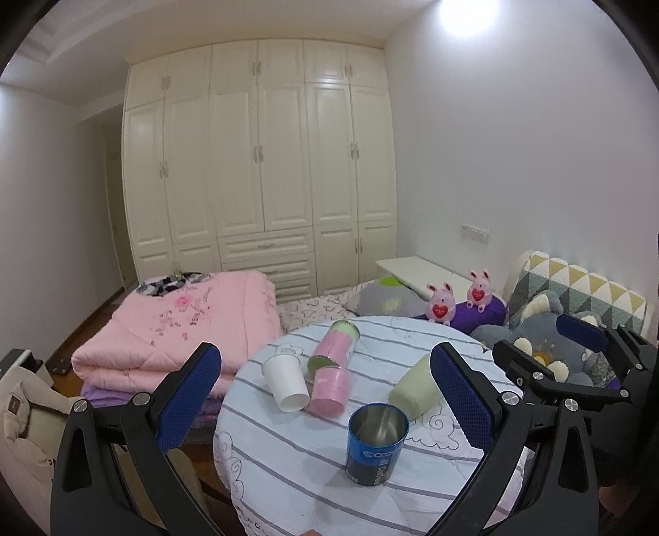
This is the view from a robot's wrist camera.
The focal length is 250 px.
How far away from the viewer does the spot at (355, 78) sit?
The distance between the lens and the spot at (355, 78) is 176.1 centimeters.

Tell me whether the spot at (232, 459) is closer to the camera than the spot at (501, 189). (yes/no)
Yes

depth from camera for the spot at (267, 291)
Seen from the camera, the spot at (267, 291) lies at a depth of 149.7 centimeters.

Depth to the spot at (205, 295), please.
In this image, the depth of the spot at (205, 295) is roughly 120.4 centimeters.

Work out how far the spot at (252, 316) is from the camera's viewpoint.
The z-distance from the camera to the spot at (252, 316) is 109.4 centimeters.

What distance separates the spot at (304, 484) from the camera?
The spot at (304, 484) appears at a camera distance of 23.9 centimeters.

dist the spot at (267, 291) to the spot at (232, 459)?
From the spot at (267, 291) to the spot at (232, 459) it is 124.6 centimeters.

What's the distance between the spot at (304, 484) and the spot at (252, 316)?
The distance of the spot at (304, 484) from the spot at (252, 316) is about 90.6 centimeters.

